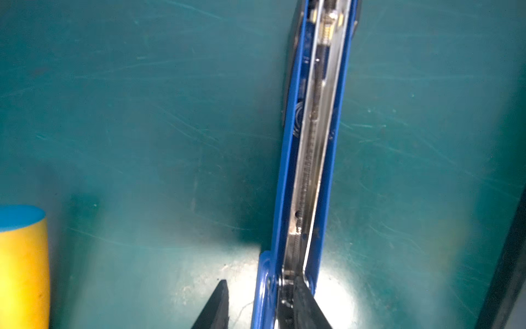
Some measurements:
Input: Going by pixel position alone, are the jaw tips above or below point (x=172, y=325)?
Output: Above
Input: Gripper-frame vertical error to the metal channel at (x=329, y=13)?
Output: Up by 117 millimeters
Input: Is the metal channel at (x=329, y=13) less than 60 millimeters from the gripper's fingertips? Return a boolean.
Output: False
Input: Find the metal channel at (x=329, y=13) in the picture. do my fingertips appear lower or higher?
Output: Lower
